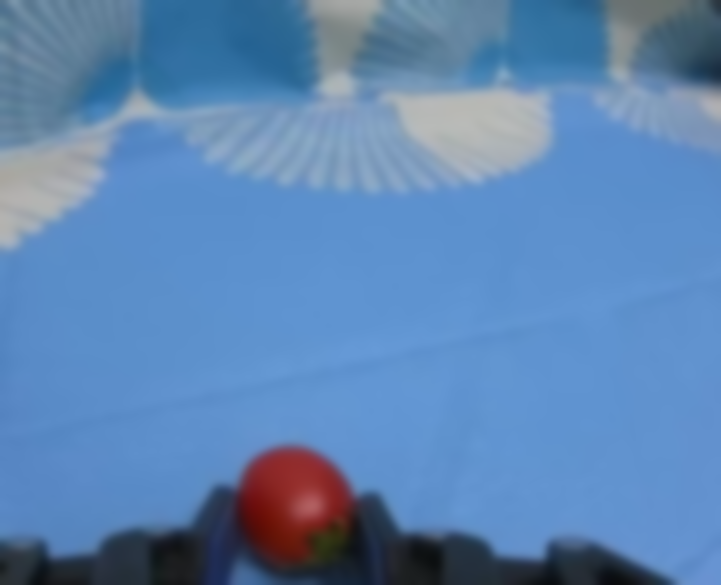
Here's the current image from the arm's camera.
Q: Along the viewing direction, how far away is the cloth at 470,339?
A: 22.7 centimeters
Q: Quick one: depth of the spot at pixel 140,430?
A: 18.4 centimeters
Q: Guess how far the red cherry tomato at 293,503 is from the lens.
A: 12.4 centimeters
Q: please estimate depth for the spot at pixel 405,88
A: 44.4 centimeters
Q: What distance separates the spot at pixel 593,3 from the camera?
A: 49.2 centimeters
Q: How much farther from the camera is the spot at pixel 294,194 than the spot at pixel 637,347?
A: 8.5 centimeters
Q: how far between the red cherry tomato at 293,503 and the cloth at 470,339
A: 11.9 centimeters
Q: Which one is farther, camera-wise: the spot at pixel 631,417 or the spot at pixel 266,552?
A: the spot at pixel 631,417
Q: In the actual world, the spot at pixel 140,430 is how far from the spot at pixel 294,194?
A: 16.1 centimeters
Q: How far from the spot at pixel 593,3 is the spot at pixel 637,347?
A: 40.0 centimeters
